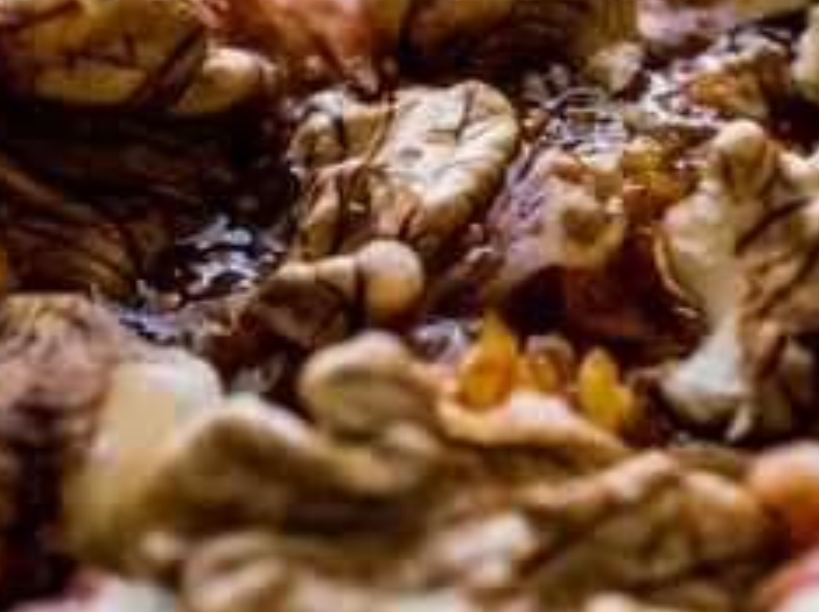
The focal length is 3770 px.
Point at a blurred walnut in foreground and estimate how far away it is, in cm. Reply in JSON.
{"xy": [449, 547], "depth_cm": 20.3}
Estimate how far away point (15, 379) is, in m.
0.214
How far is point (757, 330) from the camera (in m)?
0.220
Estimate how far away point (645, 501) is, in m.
0.206
